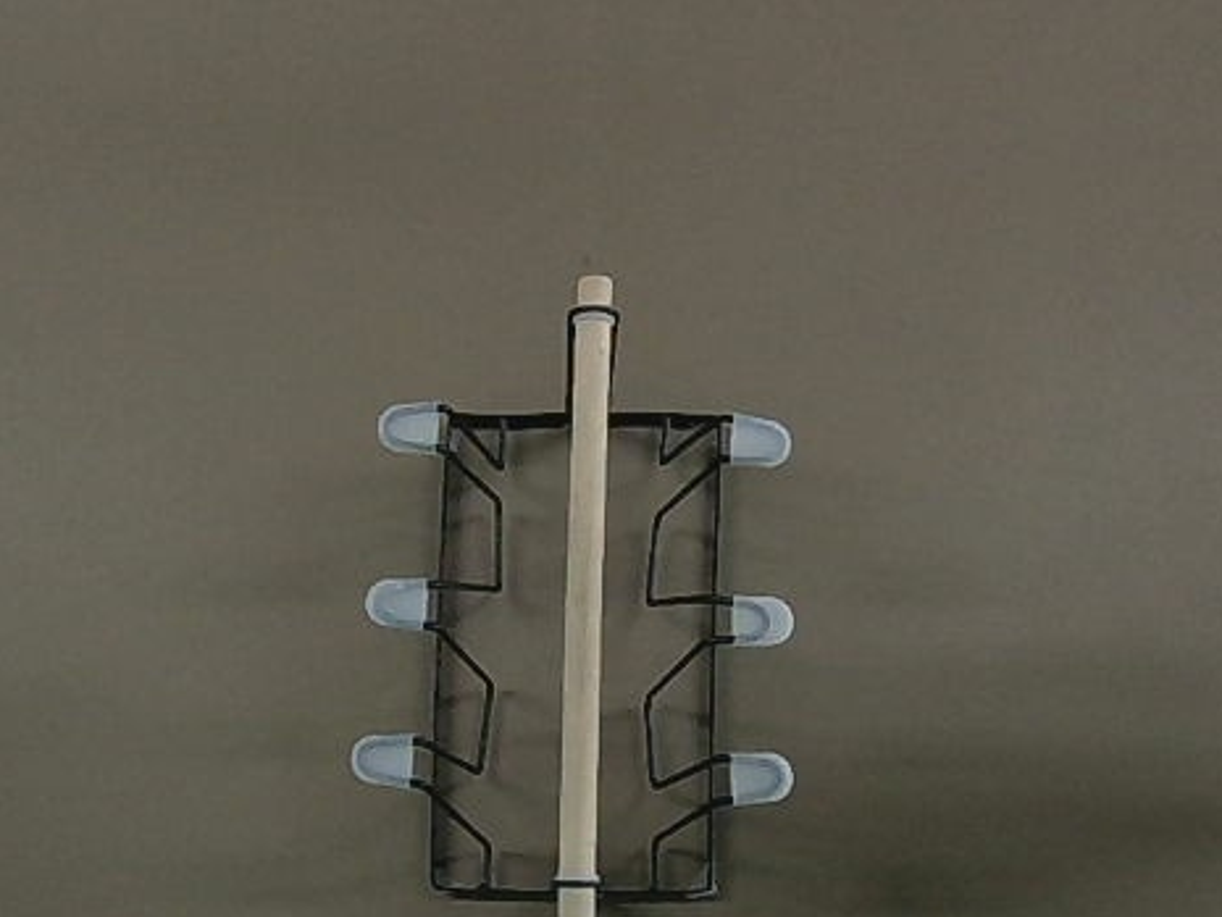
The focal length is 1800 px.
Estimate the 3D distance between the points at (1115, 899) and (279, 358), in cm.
47.5
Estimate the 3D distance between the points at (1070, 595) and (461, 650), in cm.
29.1
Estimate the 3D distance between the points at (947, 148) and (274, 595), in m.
0.395
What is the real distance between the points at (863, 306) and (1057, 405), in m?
0.106
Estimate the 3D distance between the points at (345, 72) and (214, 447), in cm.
19.9
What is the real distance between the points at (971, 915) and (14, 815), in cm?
45.2
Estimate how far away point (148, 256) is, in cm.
88.2
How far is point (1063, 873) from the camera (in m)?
0.844
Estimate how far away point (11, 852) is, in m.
0.849
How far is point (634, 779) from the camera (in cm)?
84.7
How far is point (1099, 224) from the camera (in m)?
0.882
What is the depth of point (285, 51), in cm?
89.2
